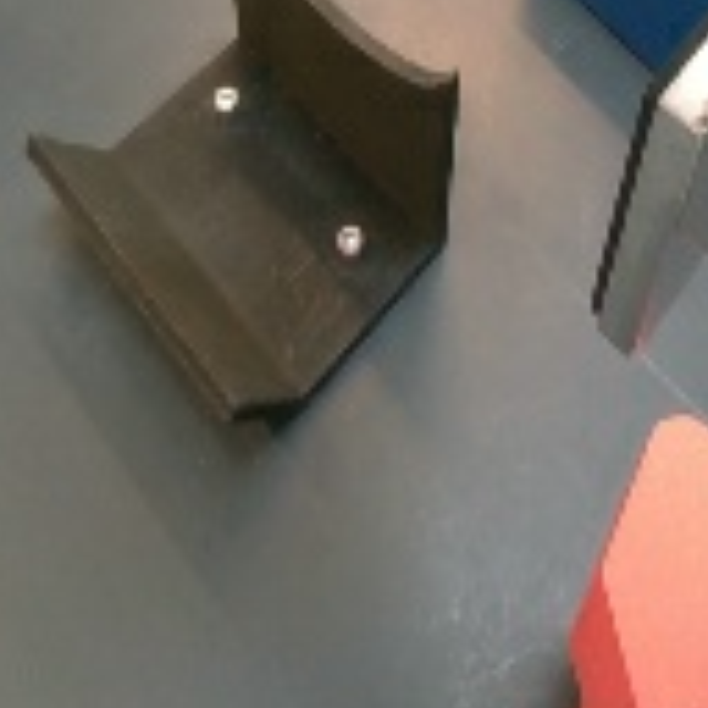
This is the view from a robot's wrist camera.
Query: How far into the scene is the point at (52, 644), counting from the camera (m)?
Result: The camera is 0.29 meters from the point at (52, 644).
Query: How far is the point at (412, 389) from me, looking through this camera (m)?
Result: About 0.32 meters from the camera.
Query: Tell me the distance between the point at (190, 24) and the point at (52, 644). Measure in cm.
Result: Looks like 21 centimeters.
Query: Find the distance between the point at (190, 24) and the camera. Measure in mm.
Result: The depth is 389 millimeters.
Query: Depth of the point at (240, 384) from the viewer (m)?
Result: That's 0.29 meters.
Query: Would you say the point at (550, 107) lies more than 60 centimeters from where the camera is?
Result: No
